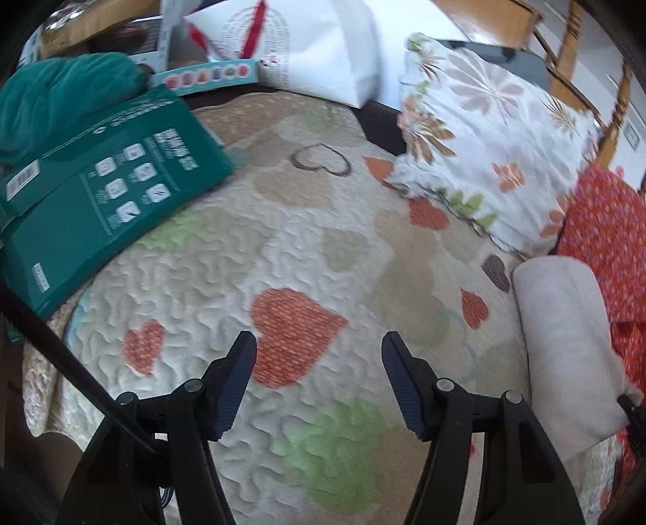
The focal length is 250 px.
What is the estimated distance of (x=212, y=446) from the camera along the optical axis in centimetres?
13.4

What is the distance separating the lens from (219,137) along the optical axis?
1.088ft

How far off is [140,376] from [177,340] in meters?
0.05

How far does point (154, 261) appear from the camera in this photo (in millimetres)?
205

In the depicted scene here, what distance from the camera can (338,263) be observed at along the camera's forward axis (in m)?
0.27

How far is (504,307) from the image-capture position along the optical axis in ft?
0.99

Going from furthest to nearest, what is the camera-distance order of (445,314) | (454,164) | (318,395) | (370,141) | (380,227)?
(370,141) → (454,164) → (380,227) → (445,314) → (318,395)

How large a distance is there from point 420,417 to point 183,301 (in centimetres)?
20.0

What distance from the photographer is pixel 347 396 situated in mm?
182

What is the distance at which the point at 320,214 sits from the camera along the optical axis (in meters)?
0.31

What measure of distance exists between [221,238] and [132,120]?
0.21 meters

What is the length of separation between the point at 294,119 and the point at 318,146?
0.10 metres

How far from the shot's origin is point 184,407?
0.198 ft

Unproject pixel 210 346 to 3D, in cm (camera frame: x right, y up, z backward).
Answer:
(-8.7, -6.1, -18.0)

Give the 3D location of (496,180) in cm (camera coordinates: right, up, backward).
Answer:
(32.8, 16.8, -35.3)

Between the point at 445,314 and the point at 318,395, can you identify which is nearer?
the point at 318,395

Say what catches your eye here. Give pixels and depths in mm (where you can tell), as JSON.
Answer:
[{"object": "floral pillow", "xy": [493, 162], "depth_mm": 350}, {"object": "red cloth", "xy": [606, 242]}, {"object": "green package", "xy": [101, 202]}, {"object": "quilt", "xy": [283, 259], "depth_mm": 256}, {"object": "white garment", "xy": [565, 343]}]

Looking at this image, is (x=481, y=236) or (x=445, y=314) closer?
(x=445, y=314)
